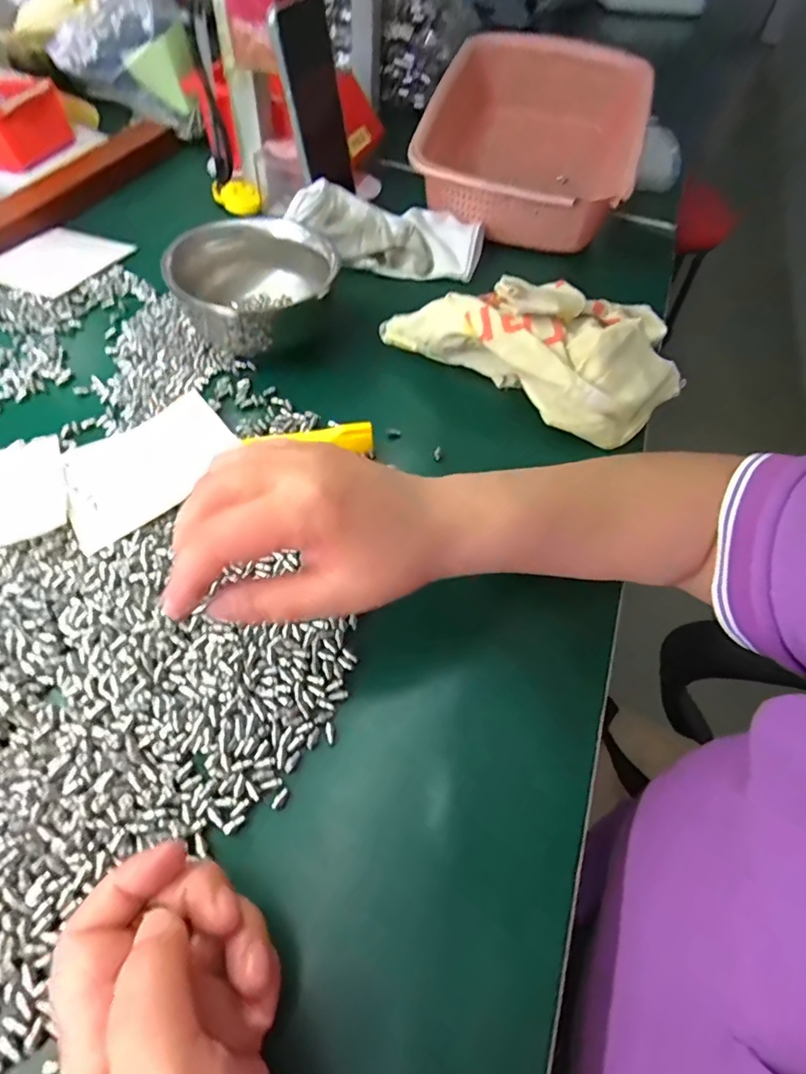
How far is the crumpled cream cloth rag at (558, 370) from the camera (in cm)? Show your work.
Opposite edges: (392, 317), (644, 428)
Physical size ≈ 20.9 cm
Apparent size = √((644 − 392)² + (428 − 317)²) = 275 px
Focal length ≈ 520 px
Depth = focal length × physical size ÷ apparent size = 520 × 20.9 ÷ 275 = 39.5 cm
